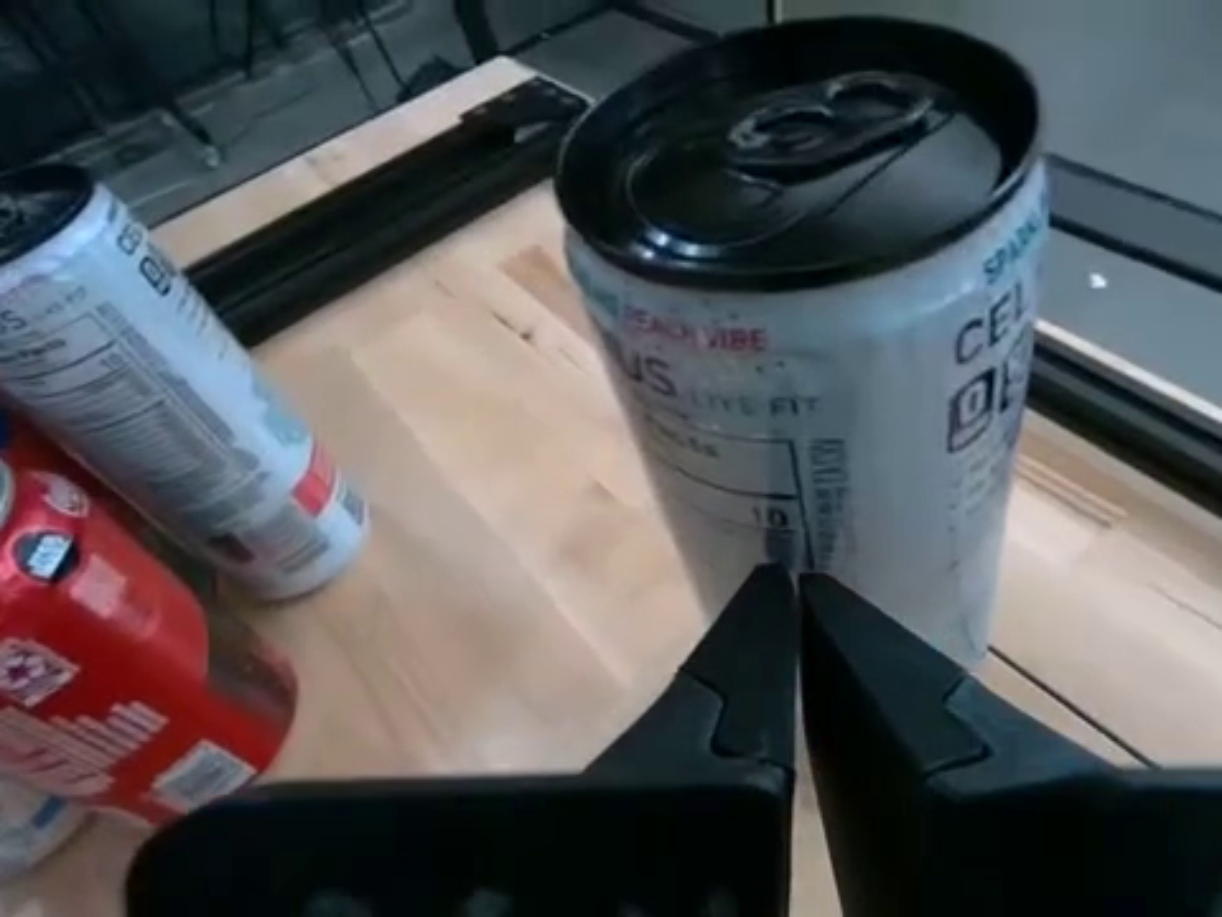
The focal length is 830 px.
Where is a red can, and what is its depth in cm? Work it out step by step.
Location: (98, 691)
Edges: (29, 782), (122, 529)
Span in the image = sqrt((122 - 29)^2 + (782 - 529)^2) = 270 px
True span ≈ 7.1 cm
Distance from the camera = focal length * true span / span in the image = 830 * 7.1 / 270 = 21.8 cm
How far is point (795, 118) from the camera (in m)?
0.10
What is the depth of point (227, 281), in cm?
44.7
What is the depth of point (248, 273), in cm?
44.9
